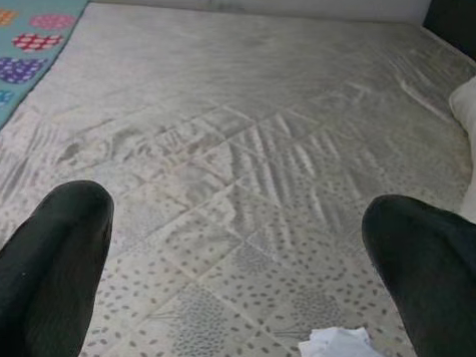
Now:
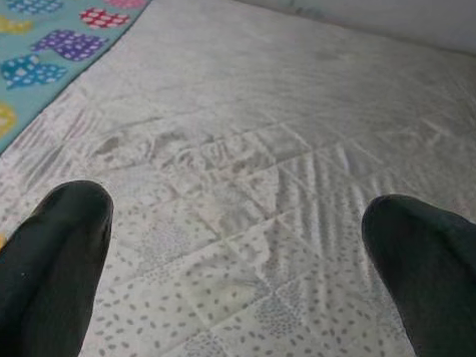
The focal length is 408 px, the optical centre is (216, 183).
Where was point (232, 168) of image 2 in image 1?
[188, 150]
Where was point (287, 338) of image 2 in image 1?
[263, 274]
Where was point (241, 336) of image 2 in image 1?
[224, 280]
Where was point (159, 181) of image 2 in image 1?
[124, 172]
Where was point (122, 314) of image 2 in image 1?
[117, 284]
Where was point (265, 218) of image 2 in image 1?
[225, 185]
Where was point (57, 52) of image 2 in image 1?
[0, 78]
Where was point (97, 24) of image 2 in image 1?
[32, 48]
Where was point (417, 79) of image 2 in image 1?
[336, 50]
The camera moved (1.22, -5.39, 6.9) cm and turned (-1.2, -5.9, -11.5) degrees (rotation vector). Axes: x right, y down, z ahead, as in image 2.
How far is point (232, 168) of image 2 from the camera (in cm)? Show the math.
Match in image 1: (188, 150)
Lens distortion: small
Without the rotation = (188, 150) rotated by (1.2, 5.9, 11.5) degrees = (238, 141)
Shift in y = 141 − 168 = -27 px
Pixels from centre = 141 − 183 = -42 px
Depth = (focal length × move down − pixels from centre × move ahead) ÷ shift = (408 × (-5.39) − (-42) × 6.9) ÷ (-27) = (-2199.12 − (-289.8)) ÷ (-27) = -1909.32 ÷ (-27) = 70.7 cm
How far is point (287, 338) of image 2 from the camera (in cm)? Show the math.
Match in image 1: (263, 274)
Lens distortion: small
Without the rotation = (263, 274) rotated by (1.2, 5.9, 11.5) degrees = (287, 278)
Shift in y = 278 − 338 = -60 px
Pixels from centre = 278 − 183 = 95 px
Depth = (focal length × move down − pixels from centre × move ahead) ÷ shift = (408 × (-5.39) − 95 × 6.9) ÷ (-60) = (-2199.12 − 655.5) ÷ (-60) = -2854.62 ÷ (-60) = 47.6 cm
